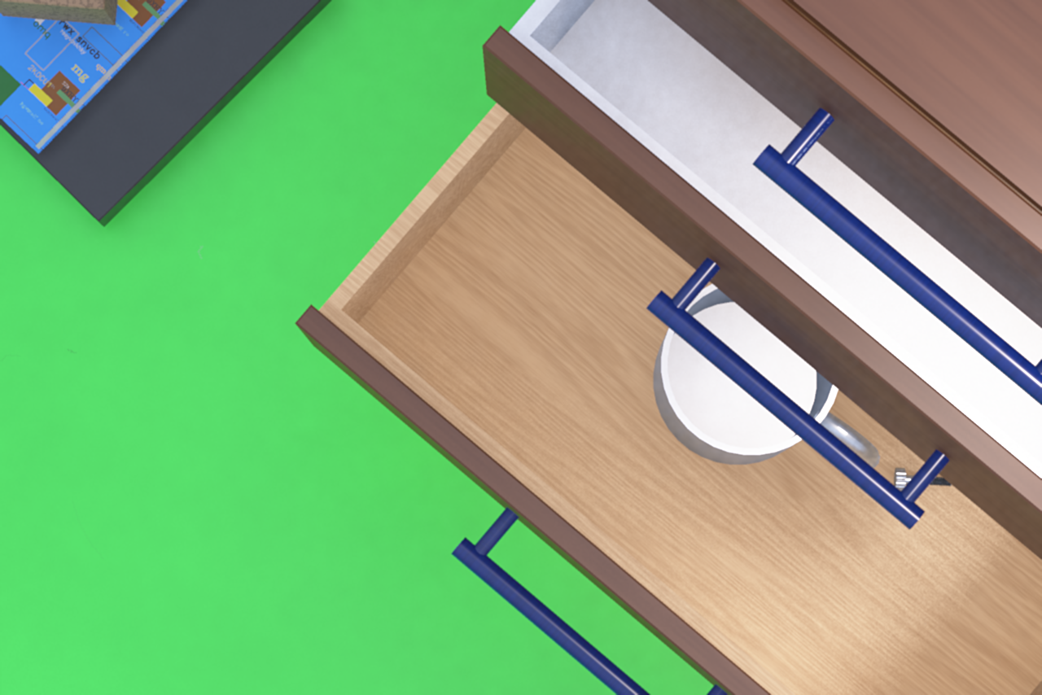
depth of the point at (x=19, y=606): 1.72 m
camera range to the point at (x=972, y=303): 1.44 m
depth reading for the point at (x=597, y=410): 1.58 m
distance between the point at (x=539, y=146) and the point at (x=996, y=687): 0.36 m
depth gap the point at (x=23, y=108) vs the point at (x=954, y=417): 0.38 m
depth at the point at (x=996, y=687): 1.56 m
